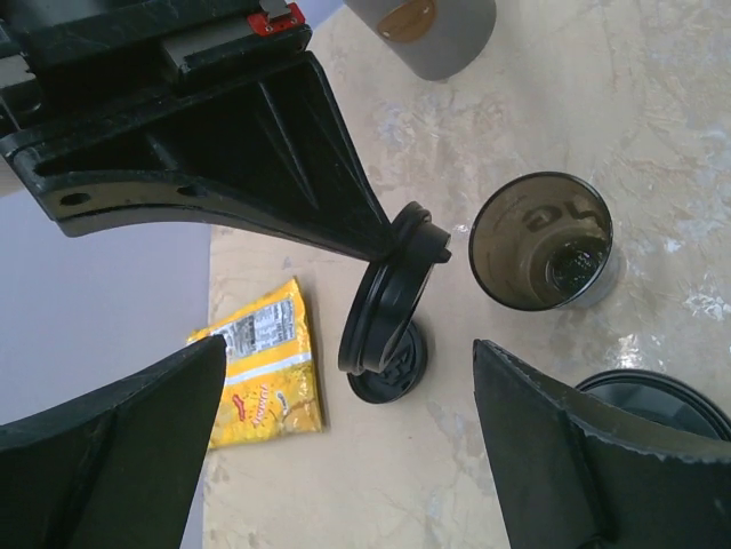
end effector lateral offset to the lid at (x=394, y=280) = Right: 1.8 cm.
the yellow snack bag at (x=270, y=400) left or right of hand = Left.
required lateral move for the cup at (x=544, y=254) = Right.
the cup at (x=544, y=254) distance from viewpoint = 35.5 cm.
